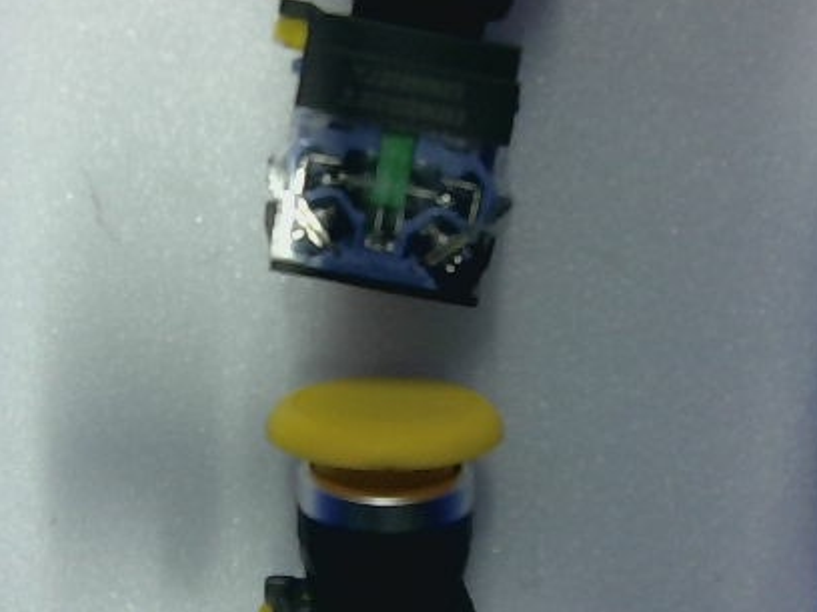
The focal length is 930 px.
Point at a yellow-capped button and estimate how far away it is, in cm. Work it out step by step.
Position in the image: (355, 425)
Endpoints: (269, 424), (501, 424)
Size in the image = 501 - 269 = 232 px
Real size ≈ 4.0 cm
Depth = focal length × real size / size in the image = 930 × 4.0 / 232 = 16.0 cm
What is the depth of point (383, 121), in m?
0.137
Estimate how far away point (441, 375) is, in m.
0.175
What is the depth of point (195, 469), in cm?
17.7
